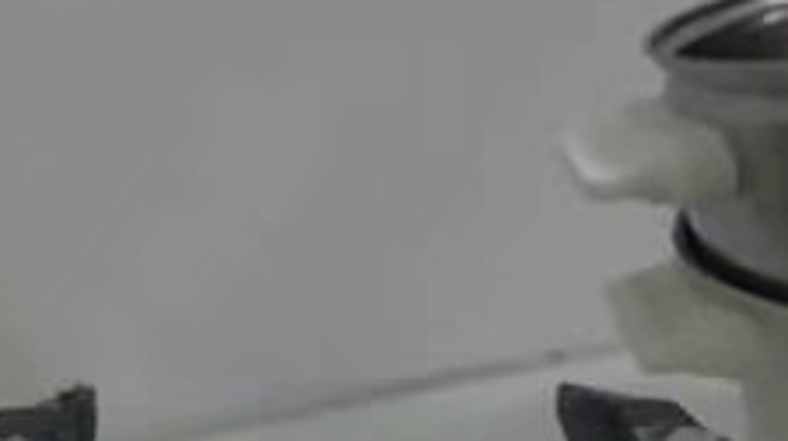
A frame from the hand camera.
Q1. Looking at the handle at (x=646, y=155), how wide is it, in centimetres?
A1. The handle at (x=646, y=155): about 5.6 cm.

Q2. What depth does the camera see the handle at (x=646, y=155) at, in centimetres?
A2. It's roughly 36.4 cm from the lens.

